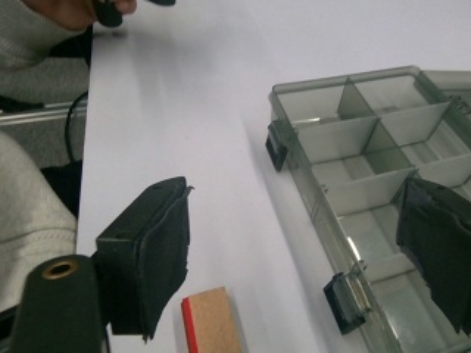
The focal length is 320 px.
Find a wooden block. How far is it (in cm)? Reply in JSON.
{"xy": [206, 309], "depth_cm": 16.7}
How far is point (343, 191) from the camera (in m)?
0.196
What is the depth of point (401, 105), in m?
0.296
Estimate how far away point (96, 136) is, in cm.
25.6
